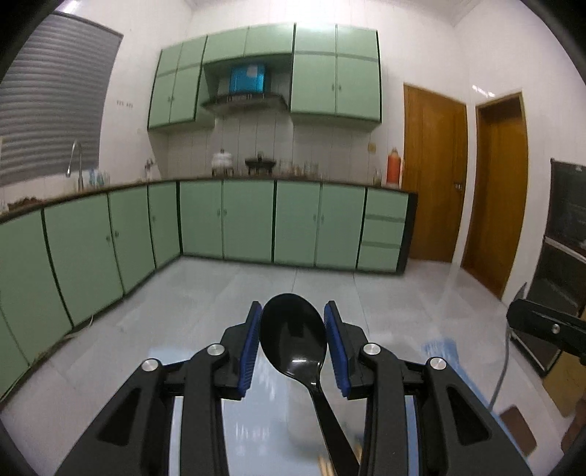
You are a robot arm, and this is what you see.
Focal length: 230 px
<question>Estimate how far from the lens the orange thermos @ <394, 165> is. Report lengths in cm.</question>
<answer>about 173 centimeters</answer>
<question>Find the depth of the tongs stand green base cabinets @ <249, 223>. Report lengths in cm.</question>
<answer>about 188 centimeters</answer>
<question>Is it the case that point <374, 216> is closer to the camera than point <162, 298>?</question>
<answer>no</answer>
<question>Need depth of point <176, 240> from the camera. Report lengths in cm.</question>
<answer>about 194 centimeters</answer>
